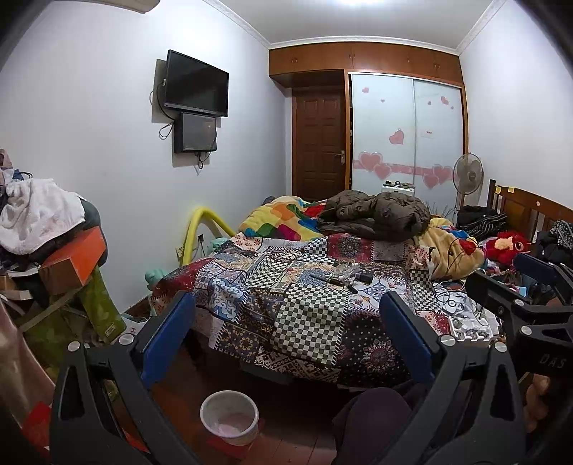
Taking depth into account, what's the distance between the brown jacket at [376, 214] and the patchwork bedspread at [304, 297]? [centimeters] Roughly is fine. 51 cm
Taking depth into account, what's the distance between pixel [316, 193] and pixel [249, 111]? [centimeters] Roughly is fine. 162 cm
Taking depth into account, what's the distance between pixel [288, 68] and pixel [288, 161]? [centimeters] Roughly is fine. 144 cm
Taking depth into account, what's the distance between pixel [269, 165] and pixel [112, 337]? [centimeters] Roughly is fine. 255 cm
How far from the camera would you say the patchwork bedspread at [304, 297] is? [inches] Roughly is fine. 26 in
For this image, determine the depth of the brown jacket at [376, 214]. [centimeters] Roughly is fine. 92 cm
